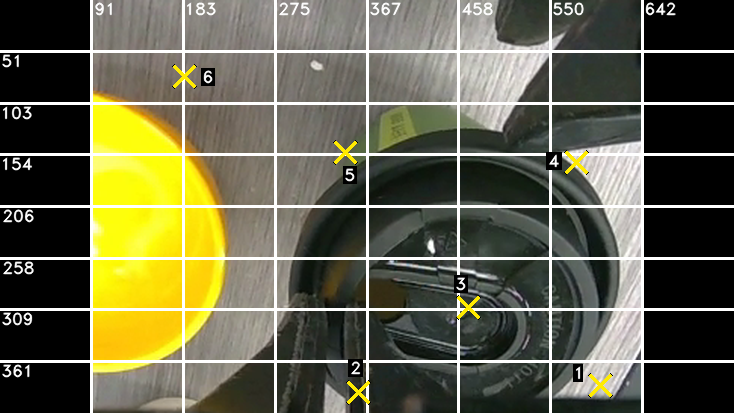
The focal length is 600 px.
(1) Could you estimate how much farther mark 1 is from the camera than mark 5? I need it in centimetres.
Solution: Around 4.2 cm, I think.
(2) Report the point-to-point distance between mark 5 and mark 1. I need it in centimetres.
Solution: About 17.8 cm, straight-line.
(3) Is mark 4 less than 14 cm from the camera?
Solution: Nope.
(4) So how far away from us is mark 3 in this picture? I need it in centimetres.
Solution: I'd say 14.8 cm.
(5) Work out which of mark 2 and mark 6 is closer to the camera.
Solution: Mark 2 is closer.
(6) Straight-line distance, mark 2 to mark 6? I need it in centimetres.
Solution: Somewhere around 19.7 cm.
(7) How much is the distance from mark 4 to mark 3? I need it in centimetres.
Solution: ~13.9 cm
